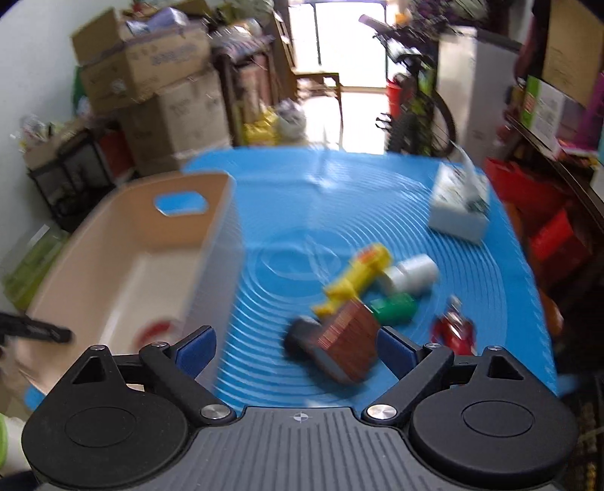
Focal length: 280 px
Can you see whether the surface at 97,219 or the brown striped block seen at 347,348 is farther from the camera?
the surface at 97,219
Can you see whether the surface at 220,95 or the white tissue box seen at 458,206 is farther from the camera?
the surface at 220,95
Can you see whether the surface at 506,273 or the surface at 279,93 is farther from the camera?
the surface at 279,93
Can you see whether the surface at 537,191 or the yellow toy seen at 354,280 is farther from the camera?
the surface at 537,191
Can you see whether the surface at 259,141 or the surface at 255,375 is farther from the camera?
the surface at 259,141
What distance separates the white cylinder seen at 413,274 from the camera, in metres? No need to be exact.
0.29m
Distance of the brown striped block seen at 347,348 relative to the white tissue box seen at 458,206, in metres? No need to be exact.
0.26m
